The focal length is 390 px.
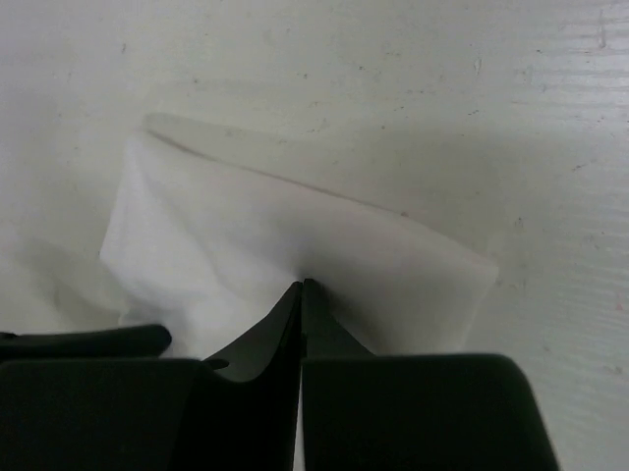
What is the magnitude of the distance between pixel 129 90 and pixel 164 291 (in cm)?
10.9

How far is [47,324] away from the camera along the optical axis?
0.32 meters

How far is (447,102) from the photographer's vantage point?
4.83 inches

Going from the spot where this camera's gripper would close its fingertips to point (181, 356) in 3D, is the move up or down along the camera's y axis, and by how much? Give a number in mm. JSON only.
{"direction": "down", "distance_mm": 49}

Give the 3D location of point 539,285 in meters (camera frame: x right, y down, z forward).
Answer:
(0.070, 0.014, 0.120)

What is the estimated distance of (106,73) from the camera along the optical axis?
208mm

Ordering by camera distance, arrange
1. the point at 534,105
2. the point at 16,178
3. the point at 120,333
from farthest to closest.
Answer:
the point at 16,178, the point at 120,333, the point at 534,105

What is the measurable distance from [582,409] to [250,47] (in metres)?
0.18

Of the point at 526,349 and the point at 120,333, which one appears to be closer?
the point at 526,349

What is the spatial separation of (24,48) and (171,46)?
0.466 feet

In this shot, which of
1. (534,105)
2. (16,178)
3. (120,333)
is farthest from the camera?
(16,178)

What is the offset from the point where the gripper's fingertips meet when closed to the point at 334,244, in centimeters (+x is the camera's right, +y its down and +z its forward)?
(1.2, -1.7, 0.3)

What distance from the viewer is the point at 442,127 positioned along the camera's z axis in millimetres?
125

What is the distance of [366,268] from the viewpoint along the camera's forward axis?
14.7 cm

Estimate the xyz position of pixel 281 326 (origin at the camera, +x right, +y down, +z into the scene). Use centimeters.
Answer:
(-0.9, 2.2, 9.8)

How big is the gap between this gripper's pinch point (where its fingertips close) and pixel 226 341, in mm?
73

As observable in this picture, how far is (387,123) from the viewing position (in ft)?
0.44

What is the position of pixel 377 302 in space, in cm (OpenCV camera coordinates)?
(2.4, 2.4, 14.8)

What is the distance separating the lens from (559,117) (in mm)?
108

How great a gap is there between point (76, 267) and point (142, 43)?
0.540 feet

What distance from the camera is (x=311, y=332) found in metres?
0.09

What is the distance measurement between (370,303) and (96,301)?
0.21m

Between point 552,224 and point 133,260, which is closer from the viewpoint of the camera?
point 552,224

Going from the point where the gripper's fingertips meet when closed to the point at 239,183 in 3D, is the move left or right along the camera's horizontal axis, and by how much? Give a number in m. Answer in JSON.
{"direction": "left", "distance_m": 0.029}

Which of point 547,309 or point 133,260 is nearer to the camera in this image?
point 547,309

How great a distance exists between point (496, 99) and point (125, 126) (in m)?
0.18

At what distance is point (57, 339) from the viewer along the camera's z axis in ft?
0.67
